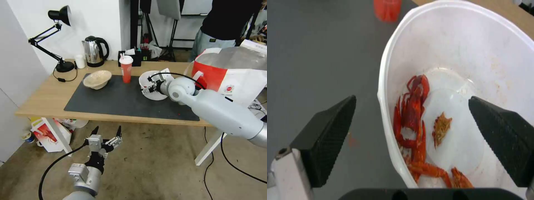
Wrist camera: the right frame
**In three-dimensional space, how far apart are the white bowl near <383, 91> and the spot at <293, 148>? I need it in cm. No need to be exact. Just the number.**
7

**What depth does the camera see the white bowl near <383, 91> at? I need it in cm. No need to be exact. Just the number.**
12

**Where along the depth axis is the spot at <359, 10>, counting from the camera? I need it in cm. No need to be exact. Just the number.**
29

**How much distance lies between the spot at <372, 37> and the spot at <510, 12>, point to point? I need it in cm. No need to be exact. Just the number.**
42

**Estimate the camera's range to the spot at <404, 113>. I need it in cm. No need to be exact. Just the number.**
20

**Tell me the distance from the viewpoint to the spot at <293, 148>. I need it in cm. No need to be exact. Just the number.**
6

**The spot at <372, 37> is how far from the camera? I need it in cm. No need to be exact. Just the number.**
26

